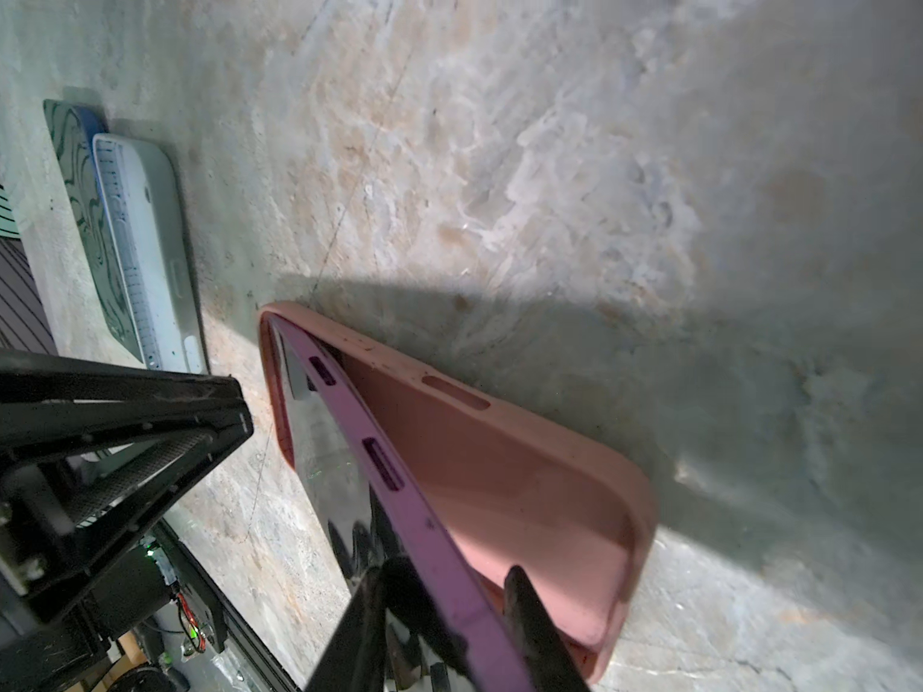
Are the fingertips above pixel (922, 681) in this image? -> Yes.
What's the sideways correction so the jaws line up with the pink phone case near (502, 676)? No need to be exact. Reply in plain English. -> Measured left/right from the fingertips, the pink phone case near (502, 676) sits 9 mm right.
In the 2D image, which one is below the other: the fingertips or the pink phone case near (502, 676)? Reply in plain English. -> The pink phone case near (502, 676) appears below the fingertips in the 2D image.
